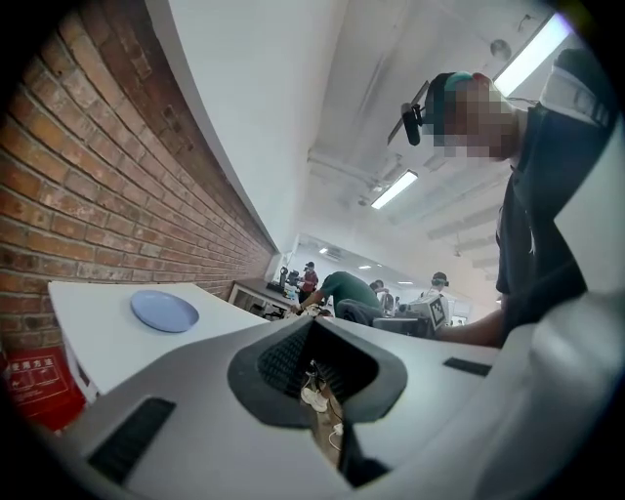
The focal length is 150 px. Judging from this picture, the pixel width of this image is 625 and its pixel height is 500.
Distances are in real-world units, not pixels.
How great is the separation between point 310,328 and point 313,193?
154.79 inches

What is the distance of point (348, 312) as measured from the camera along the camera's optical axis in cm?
28.3

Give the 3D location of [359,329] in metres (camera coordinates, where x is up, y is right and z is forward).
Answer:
(-0.055, 0.033, 0.088)

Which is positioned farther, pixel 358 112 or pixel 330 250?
pixel 330 250

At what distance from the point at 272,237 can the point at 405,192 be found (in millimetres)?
2742

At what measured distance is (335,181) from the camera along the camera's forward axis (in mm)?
3034

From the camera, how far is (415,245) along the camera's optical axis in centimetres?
375.6

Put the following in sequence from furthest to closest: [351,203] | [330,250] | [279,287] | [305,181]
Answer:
[330,250]
[351,203]
[305,181]
[279,287]

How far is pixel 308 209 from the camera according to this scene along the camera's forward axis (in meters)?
3.925

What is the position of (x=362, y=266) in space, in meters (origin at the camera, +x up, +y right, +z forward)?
(-0.604, 1.616, 4.384)

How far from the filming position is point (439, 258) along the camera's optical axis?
144.69 inches

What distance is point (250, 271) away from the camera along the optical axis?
2162mm

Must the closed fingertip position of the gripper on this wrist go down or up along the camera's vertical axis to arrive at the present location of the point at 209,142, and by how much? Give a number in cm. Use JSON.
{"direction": "up", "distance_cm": 50.5}

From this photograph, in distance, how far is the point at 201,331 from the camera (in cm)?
41.9

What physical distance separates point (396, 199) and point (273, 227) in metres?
2.746

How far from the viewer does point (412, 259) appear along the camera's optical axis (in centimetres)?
378.3

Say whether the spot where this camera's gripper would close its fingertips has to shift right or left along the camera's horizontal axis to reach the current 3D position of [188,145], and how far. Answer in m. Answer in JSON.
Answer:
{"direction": "left", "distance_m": 0.516}

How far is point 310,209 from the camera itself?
392.2 centimetres

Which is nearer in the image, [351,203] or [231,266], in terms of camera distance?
[231,266]

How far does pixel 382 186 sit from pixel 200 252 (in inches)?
103.58

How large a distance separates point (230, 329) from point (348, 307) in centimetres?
53.4

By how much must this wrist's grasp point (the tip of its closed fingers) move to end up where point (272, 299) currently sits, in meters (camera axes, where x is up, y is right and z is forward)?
(-0.556, -0.433, 1.520)

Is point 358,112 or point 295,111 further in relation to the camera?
point 358,112

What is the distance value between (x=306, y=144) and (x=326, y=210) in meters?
2.239

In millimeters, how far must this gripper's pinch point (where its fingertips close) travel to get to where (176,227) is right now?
817

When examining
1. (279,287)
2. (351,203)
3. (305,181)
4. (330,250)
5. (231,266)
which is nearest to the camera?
(231,266)

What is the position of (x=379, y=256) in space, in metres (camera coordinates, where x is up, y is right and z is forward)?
(-0.276, 1.925, 3.900)
